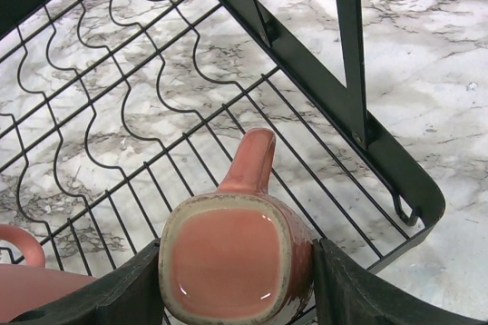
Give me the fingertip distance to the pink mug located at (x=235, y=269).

0.035 m

